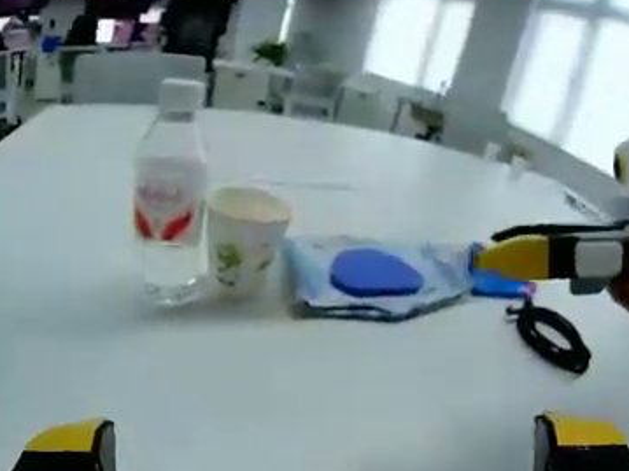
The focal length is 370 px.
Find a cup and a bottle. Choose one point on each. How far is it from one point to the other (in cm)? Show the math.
Cup: at (254, 235), depth ~ 28.6 cm
Bottle: at (169, 196), depth ~ 24.0 cm
Gap in the image plane ~ 5.9 cm
Depth gap = 28.6 - 24.0 = 4.6 cm
Distance = sqrt(gap in the image plane**2 + depth gap**2) = sqrt(5.9**2 + 4.6**2) = 7.5 cm
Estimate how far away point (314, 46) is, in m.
5.09
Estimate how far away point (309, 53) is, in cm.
514.6
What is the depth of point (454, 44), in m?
2.86
